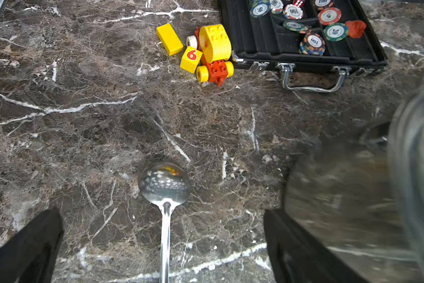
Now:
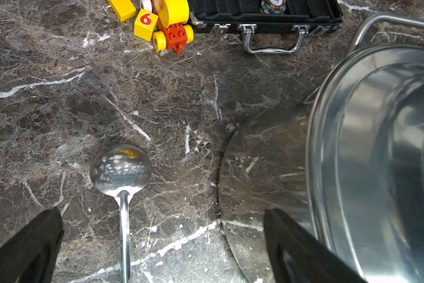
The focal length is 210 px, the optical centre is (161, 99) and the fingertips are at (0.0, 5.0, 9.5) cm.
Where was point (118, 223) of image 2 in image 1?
[158, 233]
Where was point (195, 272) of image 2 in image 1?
out of view
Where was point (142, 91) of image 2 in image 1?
[184, 117]
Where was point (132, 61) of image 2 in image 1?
[177, 90]
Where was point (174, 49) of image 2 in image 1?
[215, 81]
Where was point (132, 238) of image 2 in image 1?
[170, 250]
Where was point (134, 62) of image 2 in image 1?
[179, 91]
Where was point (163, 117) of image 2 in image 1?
[202, 142]
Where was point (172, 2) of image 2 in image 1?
[217, 42]
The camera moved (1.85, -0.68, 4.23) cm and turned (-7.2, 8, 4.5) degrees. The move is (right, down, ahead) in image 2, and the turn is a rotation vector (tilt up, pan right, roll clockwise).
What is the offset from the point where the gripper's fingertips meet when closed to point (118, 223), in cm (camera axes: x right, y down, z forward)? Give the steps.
Same point in image 1: (158, 233)
Lens distortion: small
Corrected for the turn = (158, 233) rotated by (7.2, -8, -4.5) degrees = (139, 200)
Disparity in y = 200 - 223 = -23 px
Pixels from centre = 200 - 99 = 101 px
Depth = (focal length × move down - pixels from centre × move ahead) / disparity = (210 × (-0.68) - 101 × 4.23) / (-23) = (-142.8 - 427.23) / (-23) = -570.03 / (-23) = 24.8 cm
Right of the camera ≈ -5.1 cm
Down from the camera ≈ 13.8 cm
From the fingertips = (right, down, depth) - fingertips = (-5.1, 13.8, 24.8) - (0.0, 5.0, 9.5) = (-5.1, 8.8, 15.3) cm
If I closed now, would that point be between the fingertips? no
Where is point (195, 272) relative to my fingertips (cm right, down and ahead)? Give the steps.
Same point in image 1: out of view, so can't triangulate
Depth by eye ≈ 25.2 cm
Right of the camera ≈ 4.0 cm
Down from the camera ≈ 19.5 cm
From the fingertips = (right, down, depth) - fingertips = (4.0, 19.5, 25.2) - (0.0, 5.0, 9.5) = (4.0, 14.5, 15.7) cm
If I closed now, would that point be between the fingertips? no
